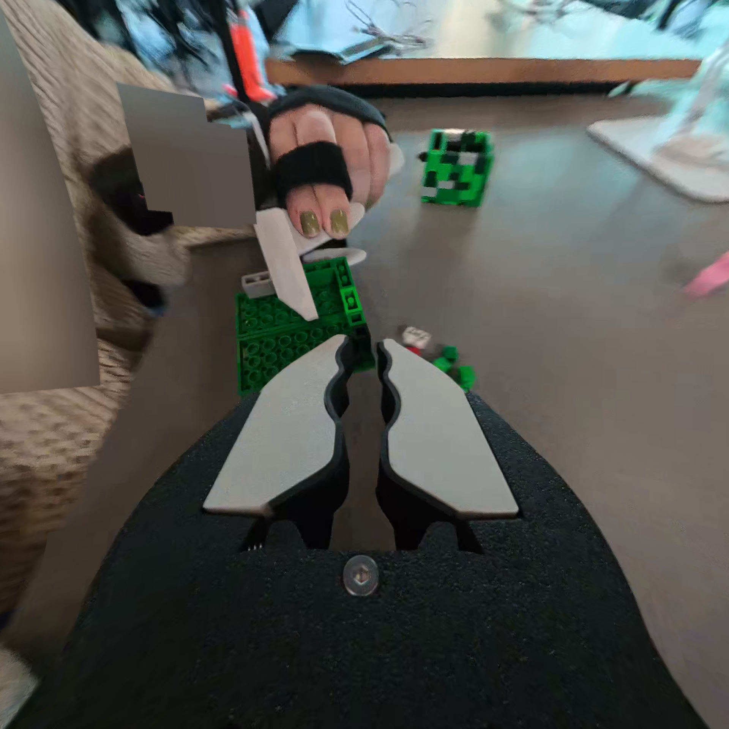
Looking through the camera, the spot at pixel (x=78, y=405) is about 21.9 centimetres away.
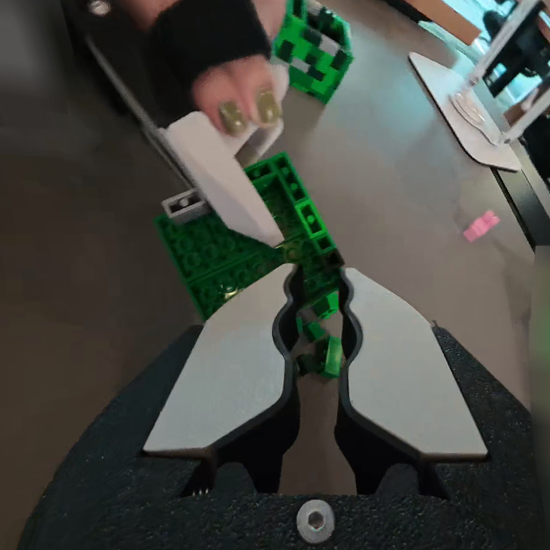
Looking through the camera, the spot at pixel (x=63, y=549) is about 5.2 centimetres away.
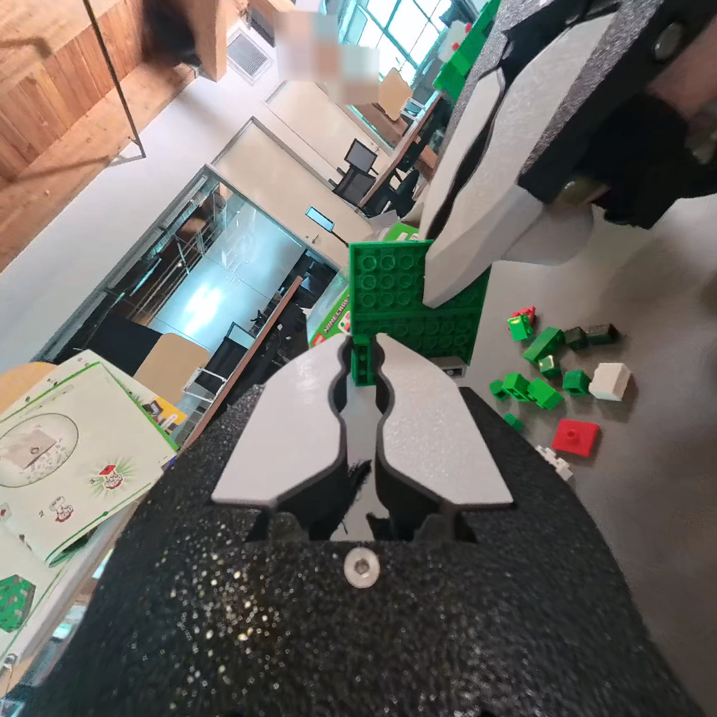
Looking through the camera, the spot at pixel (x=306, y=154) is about 418.1 centimetres away.
